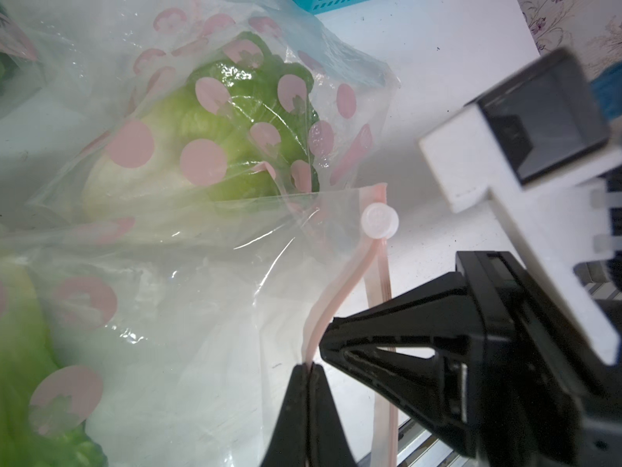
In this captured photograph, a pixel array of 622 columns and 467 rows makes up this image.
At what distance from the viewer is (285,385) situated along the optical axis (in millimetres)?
246

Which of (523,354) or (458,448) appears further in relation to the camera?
(458,448)

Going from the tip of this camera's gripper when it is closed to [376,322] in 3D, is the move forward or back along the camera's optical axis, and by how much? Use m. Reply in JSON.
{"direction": "forward", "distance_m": 0.034}

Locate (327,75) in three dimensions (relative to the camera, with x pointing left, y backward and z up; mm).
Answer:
(-12, -205, 117)

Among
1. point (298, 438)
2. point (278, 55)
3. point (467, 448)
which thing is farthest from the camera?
point (278, 55)

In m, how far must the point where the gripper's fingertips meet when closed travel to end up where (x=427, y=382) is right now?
0.065

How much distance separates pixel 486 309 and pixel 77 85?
1.081ft

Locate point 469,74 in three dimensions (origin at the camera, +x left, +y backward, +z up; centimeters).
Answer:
(-24.3, -40.2, 23.0)

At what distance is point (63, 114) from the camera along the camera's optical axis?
21.6 centimetres

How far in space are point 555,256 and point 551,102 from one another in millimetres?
44

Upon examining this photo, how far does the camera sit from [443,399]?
4.54 inches

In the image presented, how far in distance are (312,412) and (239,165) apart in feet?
0.440

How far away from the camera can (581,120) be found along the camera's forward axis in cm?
7.6

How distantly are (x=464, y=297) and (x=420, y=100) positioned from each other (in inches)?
12.83

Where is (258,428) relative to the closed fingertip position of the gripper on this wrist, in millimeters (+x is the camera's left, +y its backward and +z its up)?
(46, -139, -113)

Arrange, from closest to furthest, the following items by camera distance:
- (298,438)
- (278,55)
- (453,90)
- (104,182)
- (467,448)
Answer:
(298,438) → (467,448) → (104,182) → (278,55) → (453,90)

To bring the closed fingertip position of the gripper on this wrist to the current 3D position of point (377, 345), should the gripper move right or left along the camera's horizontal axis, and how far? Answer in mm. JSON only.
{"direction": "right", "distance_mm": 33}

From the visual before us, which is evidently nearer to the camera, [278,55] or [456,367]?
[456,367]

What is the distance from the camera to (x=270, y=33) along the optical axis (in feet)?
0.624

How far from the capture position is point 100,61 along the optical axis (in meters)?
0.230

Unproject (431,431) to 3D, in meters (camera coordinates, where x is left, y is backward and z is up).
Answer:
(-0.056, -0.124, -0.086)

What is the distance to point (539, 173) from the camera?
0.265 feet

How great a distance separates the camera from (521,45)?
0.461 meters

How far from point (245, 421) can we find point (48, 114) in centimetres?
29.4

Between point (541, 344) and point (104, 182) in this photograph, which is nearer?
point (541, 344)

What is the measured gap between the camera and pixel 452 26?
0.406m
